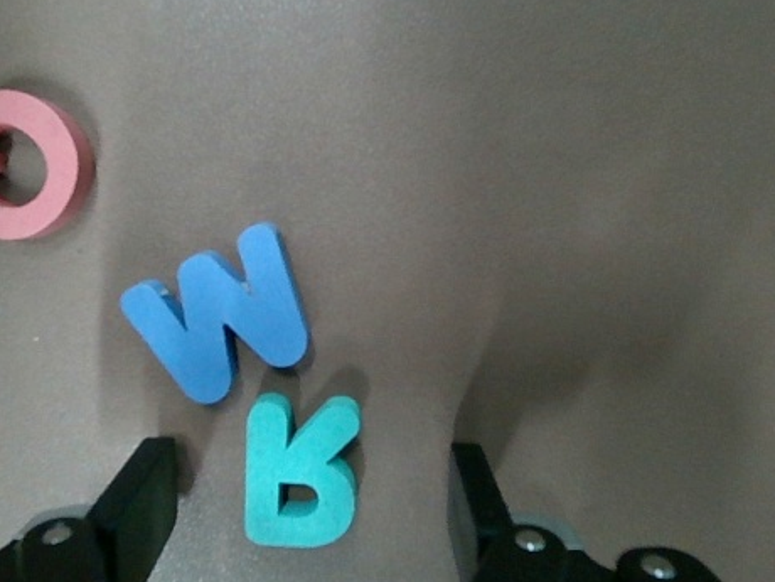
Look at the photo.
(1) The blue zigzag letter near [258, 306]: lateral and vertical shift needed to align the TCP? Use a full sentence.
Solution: The alignment correction needed for the blue zigzag letter near [258, 306] in the gripper's frame is 1.0 cm to the left and 5.0 cm up.
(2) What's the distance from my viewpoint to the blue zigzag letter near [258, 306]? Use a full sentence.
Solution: The range from the camera to the blue zigzag letter near [258, 306] is 14.3 cm.
